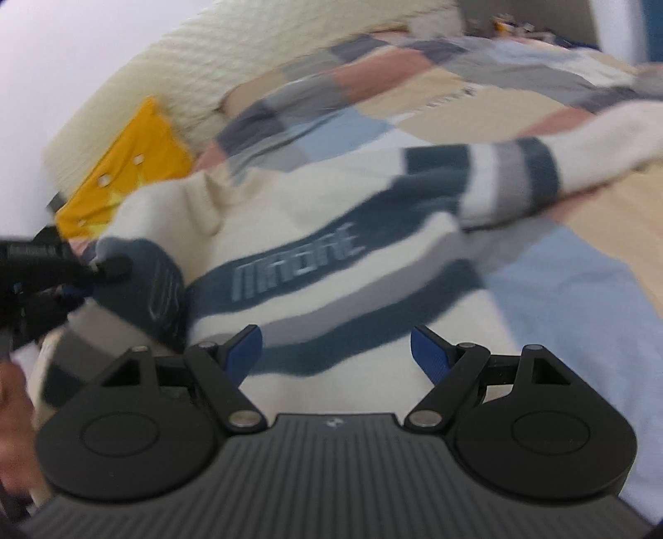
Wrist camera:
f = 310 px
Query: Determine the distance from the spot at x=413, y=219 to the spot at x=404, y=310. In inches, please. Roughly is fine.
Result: 4
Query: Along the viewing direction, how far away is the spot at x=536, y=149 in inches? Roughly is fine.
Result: 11
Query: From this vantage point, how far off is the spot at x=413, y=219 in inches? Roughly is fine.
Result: 11
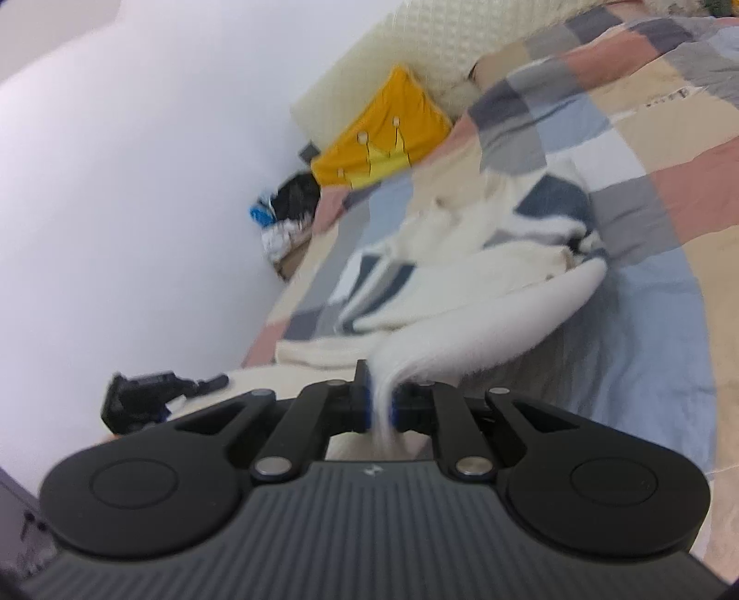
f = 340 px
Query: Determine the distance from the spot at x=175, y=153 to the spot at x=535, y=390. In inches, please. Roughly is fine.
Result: 75
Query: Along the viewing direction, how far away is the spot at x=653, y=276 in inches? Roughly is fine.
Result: 11
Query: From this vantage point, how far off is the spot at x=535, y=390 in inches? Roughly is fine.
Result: 12
